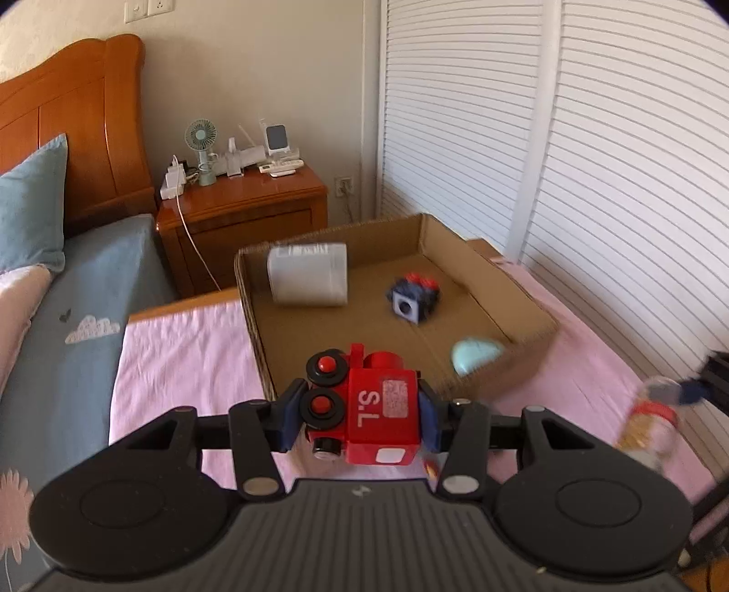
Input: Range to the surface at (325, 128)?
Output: around 1145 mm
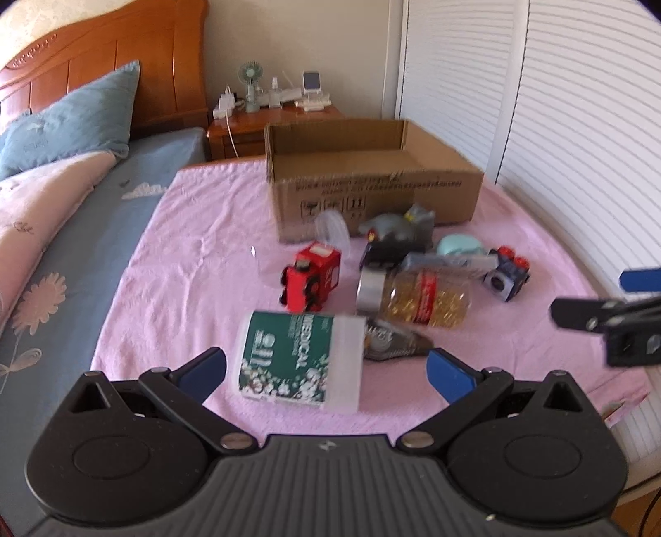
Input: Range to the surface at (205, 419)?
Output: around 66 mm
